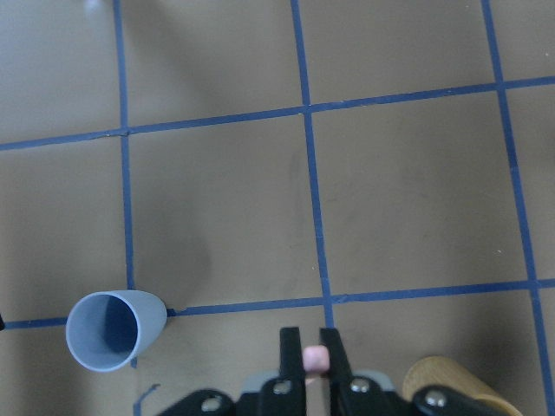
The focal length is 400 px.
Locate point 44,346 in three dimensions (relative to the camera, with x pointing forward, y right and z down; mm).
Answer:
(517, -302, 178)

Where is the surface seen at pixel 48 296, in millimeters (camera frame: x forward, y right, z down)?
(524, -301, 116)

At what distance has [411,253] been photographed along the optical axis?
48.1 centimetres

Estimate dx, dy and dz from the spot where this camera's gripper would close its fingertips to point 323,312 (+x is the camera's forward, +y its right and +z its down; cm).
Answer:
(32.5, 4.1, 6.8)

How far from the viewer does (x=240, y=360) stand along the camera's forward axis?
19.26 inches

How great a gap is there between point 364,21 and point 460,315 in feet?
1.250

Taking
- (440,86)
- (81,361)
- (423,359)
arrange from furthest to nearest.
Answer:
1. (440,86)
2. (423,359)
3. (81,361)

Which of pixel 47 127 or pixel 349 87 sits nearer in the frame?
pixel 349 87

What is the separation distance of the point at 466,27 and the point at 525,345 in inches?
15.28

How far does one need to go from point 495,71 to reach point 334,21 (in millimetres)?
210

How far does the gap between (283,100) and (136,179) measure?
216 mm

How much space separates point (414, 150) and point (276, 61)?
0.687 ft

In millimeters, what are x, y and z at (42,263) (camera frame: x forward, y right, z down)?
(529, -312, 72)

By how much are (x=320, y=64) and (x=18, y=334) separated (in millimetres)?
524

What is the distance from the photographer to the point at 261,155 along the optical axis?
51.2cm

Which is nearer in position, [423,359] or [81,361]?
[81,361]

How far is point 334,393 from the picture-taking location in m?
0.121

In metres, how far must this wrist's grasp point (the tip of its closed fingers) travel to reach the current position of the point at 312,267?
0.333

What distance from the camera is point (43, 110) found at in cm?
55.1

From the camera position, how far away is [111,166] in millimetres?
532

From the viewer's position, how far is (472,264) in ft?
1.552

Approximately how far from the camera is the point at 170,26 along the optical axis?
0.544m

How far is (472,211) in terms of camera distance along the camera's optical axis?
18.86 inches

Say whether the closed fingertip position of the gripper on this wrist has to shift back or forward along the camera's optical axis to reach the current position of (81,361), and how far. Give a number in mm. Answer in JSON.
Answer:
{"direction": "forward", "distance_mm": 240}

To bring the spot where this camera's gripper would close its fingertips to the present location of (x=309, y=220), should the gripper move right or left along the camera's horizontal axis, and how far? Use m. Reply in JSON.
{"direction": "right", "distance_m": 0.025}

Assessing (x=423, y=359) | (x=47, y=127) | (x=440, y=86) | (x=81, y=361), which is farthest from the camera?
(x=47, y=127)
